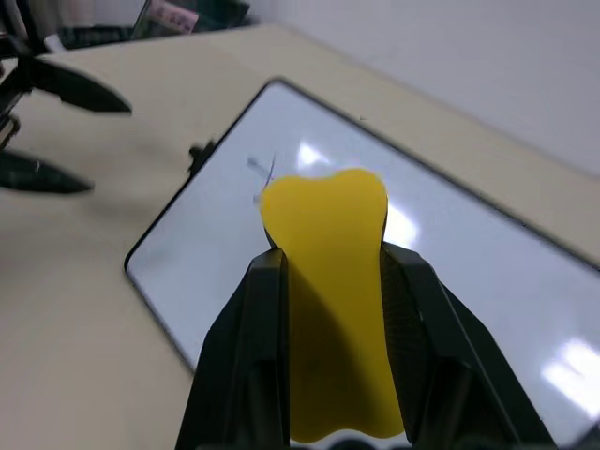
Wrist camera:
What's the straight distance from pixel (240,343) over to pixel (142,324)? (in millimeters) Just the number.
233
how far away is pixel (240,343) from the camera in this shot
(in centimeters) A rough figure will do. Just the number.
6
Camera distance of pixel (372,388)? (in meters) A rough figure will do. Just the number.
0.09
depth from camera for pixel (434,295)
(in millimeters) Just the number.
71
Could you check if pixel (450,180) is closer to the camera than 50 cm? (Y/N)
Y
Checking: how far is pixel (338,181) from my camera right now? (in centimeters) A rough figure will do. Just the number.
10
